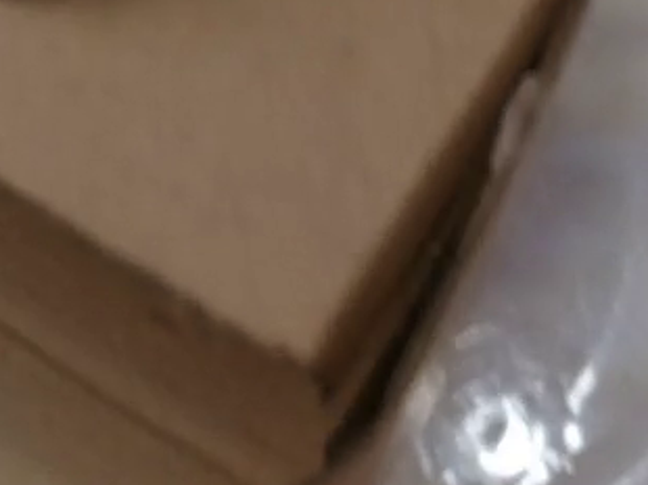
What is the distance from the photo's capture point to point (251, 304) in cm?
8.5

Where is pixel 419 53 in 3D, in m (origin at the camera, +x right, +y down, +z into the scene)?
(0.008, -0.017, 0.092)

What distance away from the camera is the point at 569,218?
18.2 cm

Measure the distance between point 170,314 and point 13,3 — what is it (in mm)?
32

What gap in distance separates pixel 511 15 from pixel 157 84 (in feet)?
0.105

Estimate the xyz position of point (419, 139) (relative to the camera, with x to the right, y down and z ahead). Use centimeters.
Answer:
(0.8, -0.9, 9.0)

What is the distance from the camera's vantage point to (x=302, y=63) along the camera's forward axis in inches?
3.62

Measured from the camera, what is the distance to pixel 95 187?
0.088 m

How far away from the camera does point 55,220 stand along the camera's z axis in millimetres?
89

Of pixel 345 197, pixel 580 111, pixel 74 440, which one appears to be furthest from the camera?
pixel 580 111

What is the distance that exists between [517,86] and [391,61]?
15 mm

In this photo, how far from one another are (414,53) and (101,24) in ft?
0.092

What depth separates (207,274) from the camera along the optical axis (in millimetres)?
86

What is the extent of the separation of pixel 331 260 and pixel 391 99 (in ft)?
0.050

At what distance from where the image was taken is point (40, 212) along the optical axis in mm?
90

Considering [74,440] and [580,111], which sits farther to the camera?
[580,111]

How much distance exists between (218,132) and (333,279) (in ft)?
0.053

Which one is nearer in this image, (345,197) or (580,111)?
(345,197)

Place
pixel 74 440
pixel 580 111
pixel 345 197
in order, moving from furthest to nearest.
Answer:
pixel 580 111, pixel 74 440, pixel 345 197

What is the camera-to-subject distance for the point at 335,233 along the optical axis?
0.285 ft

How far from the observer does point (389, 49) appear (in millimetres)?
92

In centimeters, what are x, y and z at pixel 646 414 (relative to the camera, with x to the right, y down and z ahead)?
(5.3, 2.9, 17.0)

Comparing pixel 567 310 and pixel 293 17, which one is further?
pixel 567 310
